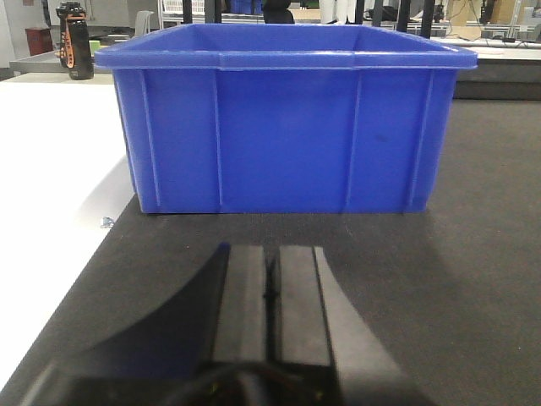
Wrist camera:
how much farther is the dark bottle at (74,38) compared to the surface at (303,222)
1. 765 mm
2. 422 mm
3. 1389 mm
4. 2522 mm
1

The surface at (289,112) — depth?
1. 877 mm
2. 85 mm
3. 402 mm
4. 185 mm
3

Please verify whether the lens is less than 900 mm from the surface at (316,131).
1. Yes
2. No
1

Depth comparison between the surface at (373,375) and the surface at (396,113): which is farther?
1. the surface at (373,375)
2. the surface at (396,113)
2

